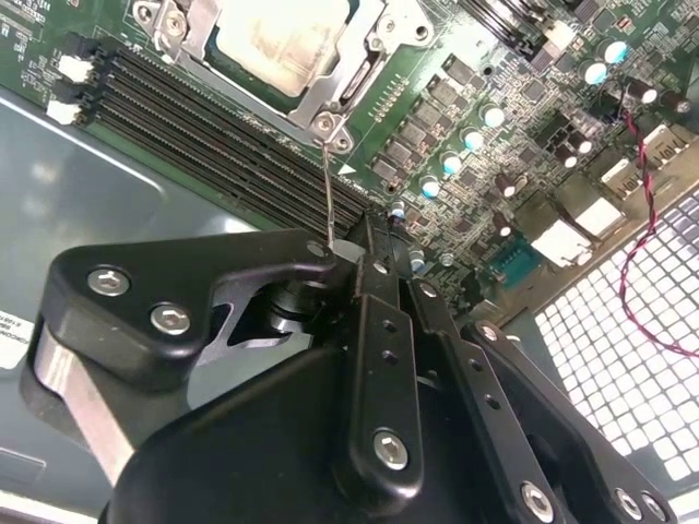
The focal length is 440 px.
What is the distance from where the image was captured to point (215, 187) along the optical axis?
211 millimetres

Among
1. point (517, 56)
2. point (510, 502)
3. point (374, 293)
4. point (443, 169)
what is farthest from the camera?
point (443, 169)

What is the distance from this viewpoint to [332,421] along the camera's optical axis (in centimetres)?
7.1

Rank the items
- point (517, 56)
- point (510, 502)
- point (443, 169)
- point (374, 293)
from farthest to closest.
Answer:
point (443, 169), point (517, 56), point (374, 293), point (510, 502)

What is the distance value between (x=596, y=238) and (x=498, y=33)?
9.7 centimetres

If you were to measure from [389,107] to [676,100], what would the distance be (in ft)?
0.38

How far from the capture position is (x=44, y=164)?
0.20 meters

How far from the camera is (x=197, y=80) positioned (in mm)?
183

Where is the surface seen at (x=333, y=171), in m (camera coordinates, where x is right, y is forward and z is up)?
(-0.007, 0.206, 0.042)

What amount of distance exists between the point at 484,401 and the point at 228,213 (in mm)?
171

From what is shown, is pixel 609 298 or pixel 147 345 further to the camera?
pixel 609 298

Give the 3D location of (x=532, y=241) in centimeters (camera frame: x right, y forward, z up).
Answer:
(8.2, 19.3, 0.8)

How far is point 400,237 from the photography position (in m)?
0.15

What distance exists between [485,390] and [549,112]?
0.15 m

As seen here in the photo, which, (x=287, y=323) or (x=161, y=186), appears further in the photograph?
(x=161, y=186)

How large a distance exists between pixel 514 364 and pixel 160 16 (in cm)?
17.5

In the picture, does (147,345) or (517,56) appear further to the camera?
(517,56)

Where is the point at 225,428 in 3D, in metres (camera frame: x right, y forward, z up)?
(-0.017, 0.061, -0.024)

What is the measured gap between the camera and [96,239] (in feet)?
0.71

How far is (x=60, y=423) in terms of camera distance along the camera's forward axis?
0.250ft

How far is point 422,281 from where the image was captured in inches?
5.07

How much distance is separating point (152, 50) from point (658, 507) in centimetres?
21.4

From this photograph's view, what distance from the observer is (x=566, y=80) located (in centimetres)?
17.9
